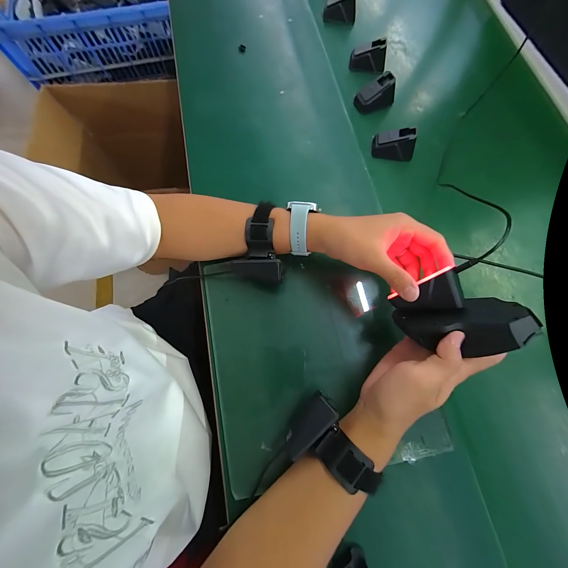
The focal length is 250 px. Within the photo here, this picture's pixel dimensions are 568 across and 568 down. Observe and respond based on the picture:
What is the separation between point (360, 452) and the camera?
24.3 centimetres

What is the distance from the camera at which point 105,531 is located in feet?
0.714

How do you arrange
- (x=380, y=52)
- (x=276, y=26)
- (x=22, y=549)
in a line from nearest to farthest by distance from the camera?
1. (x=22, y=549)
2. (x=380, y=52)
3. (x=276, y=26)

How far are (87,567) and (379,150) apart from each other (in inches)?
23.15

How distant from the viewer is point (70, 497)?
205mm

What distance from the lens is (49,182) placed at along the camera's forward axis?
22.9 centimetres

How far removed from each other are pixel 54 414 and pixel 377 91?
623 mm

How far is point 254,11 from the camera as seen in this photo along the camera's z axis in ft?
1.785

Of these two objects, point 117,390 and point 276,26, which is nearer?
point 117,390

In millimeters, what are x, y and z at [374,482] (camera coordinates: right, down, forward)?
(88, 192, 242)

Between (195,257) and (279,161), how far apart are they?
0.793ft

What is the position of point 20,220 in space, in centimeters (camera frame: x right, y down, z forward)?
(-20.9, -5.0, 19.8)

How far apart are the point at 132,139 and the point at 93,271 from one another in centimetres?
80.7

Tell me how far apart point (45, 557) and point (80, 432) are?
9.7 cm

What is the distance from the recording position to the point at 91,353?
0.257 meters

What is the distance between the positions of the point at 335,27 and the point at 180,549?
3.208ft

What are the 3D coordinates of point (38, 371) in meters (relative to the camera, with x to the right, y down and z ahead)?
(-0.197, 0.070, 0.201)

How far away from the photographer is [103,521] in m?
0.221

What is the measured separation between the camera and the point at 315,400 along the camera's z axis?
0.283 m

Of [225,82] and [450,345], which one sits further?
[225,82]

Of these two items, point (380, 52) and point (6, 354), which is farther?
point (380, 52)

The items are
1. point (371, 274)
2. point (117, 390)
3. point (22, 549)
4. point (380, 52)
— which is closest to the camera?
point (22, 549)

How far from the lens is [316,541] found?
248 mm
